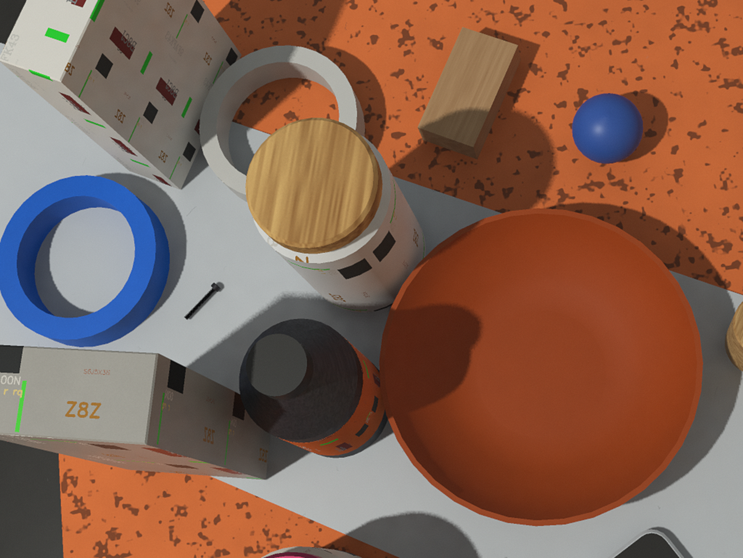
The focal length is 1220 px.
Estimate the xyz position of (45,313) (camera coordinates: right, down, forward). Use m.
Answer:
(-0.195, 0.021, 0.728)

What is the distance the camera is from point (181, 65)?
2.301 ft

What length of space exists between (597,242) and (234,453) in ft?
0.747

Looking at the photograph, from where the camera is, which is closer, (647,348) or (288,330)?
(288,330)

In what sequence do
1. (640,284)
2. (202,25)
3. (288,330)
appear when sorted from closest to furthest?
(288,330)
(640,284)
(202,25)

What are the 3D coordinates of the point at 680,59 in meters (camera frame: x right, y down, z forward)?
(0.182, -0.129, 0.716)

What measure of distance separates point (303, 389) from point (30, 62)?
0.209m

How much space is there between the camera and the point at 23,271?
0.747 metres

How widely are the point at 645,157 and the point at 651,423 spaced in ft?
0.519

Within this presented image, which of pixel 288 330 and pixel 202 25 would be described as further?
pixel 202 25

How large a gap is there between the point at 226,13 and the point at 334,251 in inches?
10.03

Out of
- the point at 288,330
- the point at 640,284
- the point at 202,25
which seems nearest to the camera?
the point at 288,330

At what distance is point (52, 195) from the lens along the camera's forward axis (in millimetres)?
746

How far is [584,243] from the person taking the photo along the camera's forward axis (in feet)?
2.209

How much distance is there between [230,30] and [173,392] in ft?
1.009

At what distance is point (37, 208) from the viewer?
746 mm

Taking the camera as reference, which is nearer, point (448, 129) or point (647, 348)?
point (647, 348)

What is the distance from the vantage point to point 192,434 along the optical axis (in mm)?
580

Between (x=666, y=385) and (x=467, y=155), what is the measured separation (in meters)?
0.180

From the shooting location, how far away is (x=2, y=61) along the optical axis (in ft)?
1.977

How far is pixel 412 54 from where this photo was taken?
750 millimetres

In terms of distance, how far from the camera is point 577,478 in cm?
65.4

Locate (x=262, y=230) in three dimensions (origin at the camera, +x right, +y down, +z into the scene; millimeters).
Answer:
(-54, -24, 607)
